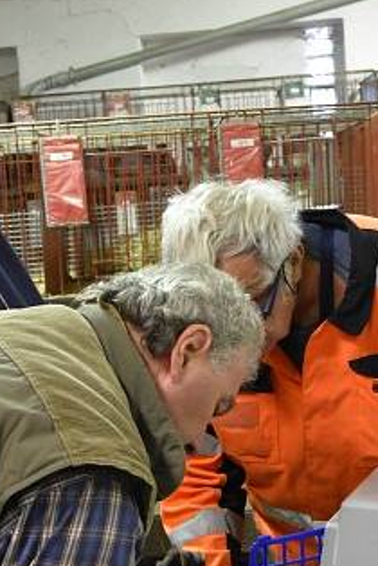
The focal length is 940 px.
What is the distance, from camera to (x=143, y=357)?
1.14m

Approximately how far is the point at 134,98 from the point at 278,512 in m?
6.83

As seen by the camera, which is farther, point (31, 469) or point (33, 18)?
point (33, 18)

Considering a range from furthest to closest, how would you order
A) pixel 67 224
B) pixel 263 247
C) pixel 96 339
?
pixel 67 224
pixel 263 247
pixel 96 339

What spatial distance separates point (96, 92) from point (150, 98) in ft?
1.58

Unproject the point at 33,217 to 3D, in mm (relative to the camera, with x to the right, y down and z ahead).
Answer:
(-735, -309, 4450)

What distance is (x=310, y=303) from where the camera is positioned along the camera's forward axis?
187cm

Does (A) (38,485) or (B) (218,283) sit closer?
(A) (38,485)

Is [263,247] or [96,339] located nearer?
[96,339]

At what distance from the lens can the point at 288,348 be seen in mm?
1850

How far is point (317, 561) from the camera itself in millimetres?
1427

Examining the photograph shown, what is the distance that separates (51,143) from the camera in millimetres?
4154

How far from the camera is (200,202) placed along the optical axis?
5.75 feet

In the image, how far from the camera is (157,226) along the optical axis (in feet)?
14.5

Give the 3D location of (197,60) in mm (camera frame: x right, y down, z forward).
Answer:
(67, -1989, 8661)

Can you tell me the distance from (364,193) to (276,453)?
10.1ft

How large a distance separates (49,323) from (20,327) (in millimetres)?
35

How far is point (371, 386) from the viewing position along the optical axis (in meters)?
1.79

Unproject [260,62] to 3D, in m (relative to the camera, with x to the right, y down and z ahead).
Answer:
(0.63, -1.98, 8.71)

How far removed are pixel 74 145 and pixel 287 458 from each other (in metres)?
2.60

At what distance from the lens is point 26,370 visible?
3.29 ft

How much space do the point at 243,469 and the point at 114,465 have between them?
997mm

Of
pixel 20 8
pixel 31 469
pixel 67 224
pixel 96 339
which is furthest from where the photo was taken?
pixel 20 8
